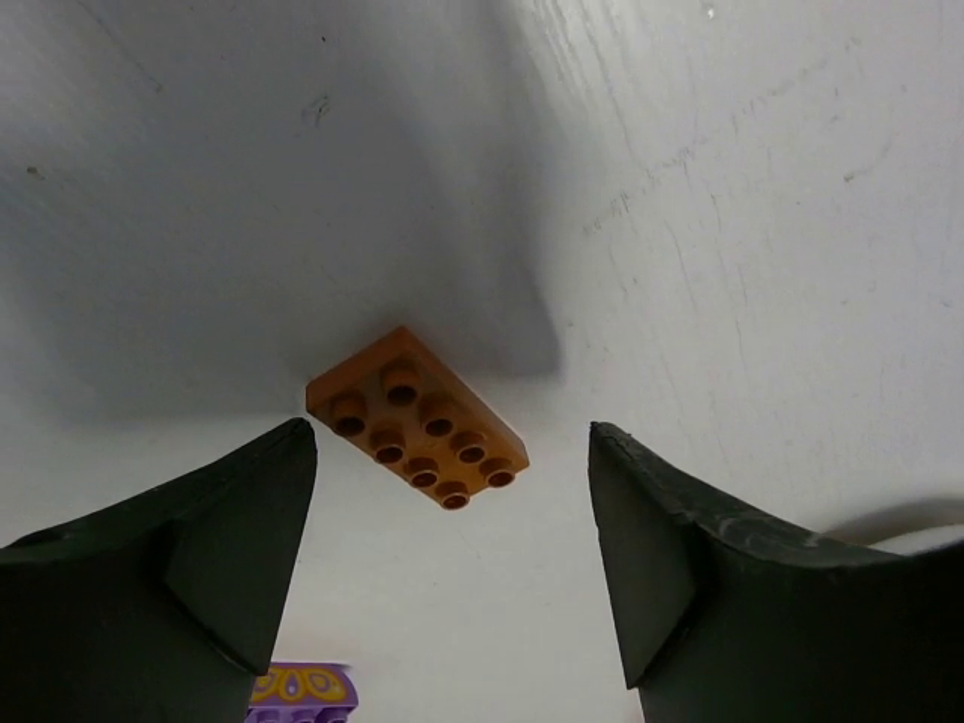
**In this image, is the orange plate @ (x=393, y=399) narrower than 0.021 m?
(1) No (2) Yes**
(1) No

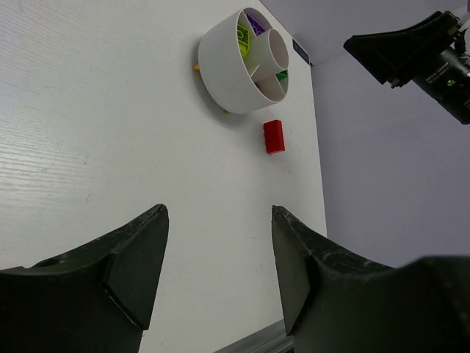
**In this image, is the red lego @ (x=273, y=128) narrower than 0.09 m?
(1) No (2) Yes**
(2) Yes

